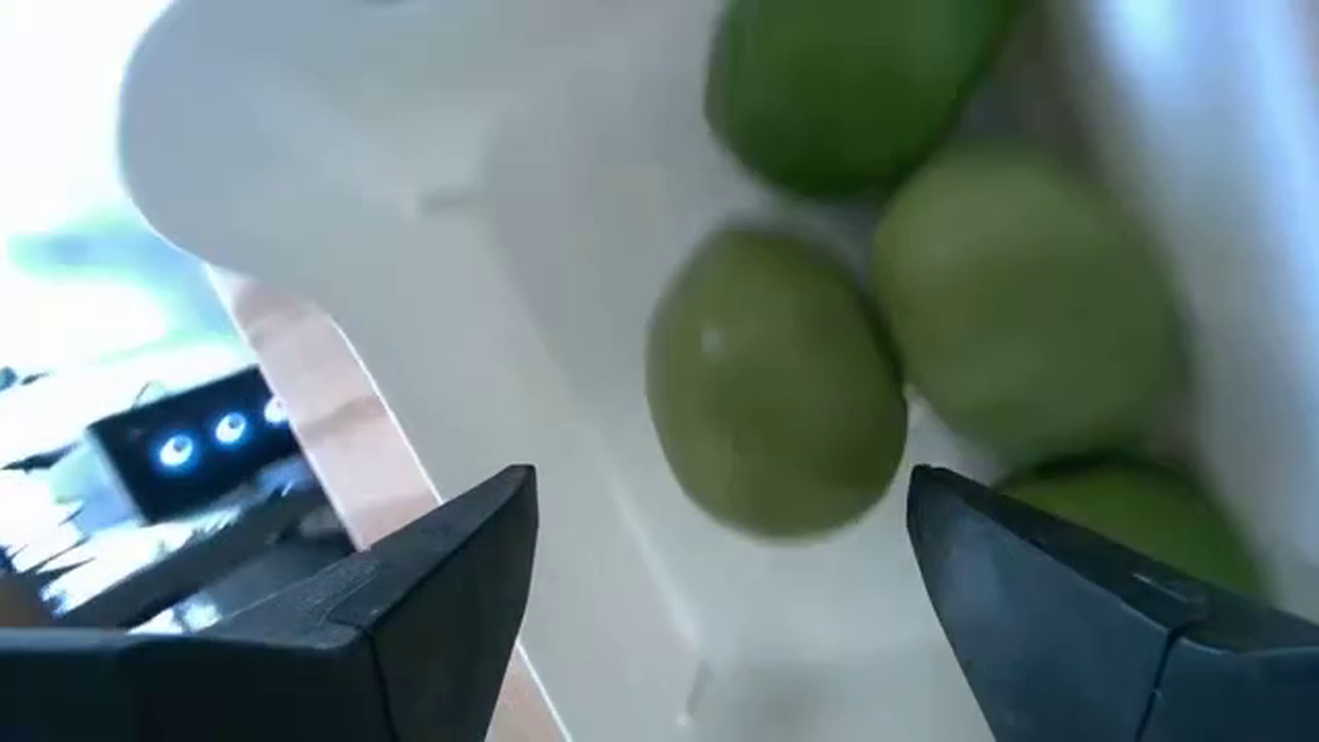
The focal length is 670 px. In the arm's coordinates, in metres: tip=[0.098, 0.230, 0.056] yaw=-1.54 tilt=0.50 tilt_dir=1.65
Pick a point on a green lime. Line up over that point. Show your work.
Green lime: at (773, 382)
Where the gripper would land: (758, 459)
Gap right in the picture ~ 0.001 m
Gap up in the picture ~ 0.015 m
Picture right, in the arm's axes = (cos(yaw), sin(yaw)) = (cos(-1.54), sin(-1.54)) = (0.031, -1.000)
Picture up, in the arm's axes = (-sin(yaw), cos(yaw)) = (1.000, 0.031)
Move = gap right * picture right + gap up * picture up = 0.001 * (0.031, -1.000) + 0.015 * (1.000, 0.031) = (0.015, -0.001) m
Goal = tip + move = (0.098, 0.230) + (0.015, -0.001) = (0.113, 0.229) m
Distance to move = sqrt(0.015**2 + (-0.001)**2) = 0.015 m
Already lined up (within 0.02 m)? 0.015 < 0.02, so yes
